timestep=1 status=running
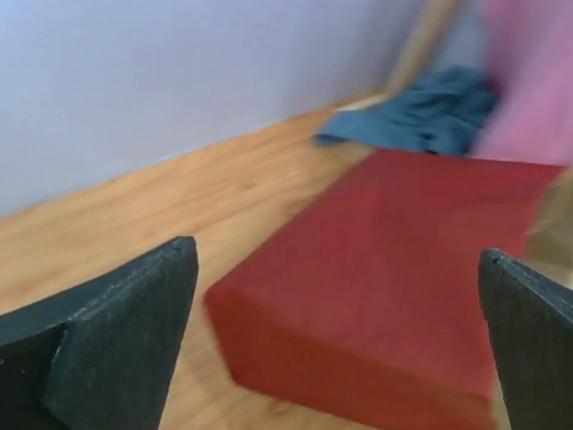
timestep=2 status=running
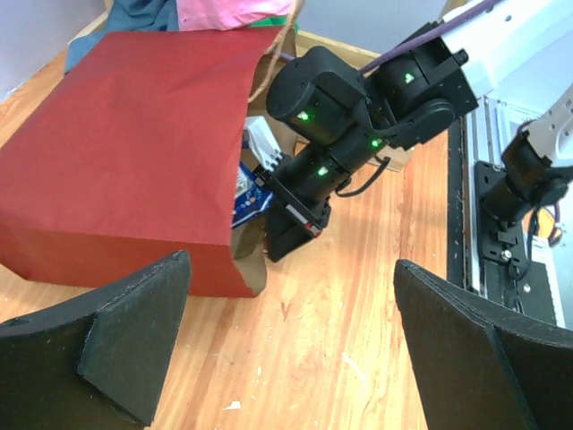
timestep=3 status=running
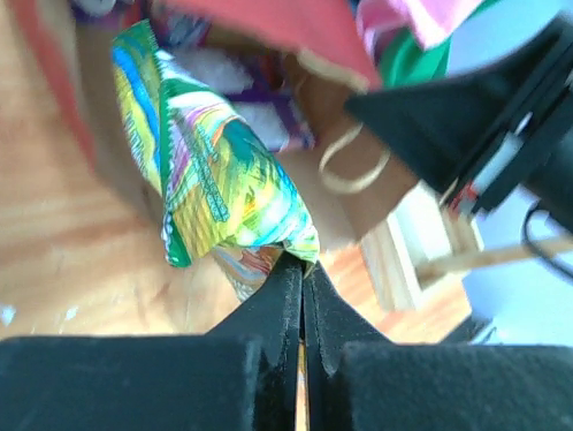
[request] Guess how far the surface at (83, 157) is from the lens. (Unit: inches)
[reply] 14.7 inches
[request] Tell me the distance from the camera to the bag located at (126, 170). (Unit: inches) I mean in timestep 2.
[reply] 11.7 inches
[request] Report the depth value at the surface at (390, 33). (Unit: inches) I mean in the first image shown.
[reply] 30.5 inches
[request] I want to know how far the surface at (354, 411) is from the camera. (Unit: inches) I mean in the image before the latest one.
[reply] 14.7 inches
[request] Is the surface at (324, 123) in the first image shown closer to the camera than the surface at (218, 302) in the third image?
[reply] no
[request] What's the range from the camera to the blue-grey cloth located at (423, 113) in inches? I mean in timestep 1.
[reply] 29.5 inches
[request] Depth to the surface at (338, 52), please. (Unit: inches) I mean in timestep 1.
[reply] 28.6 inches
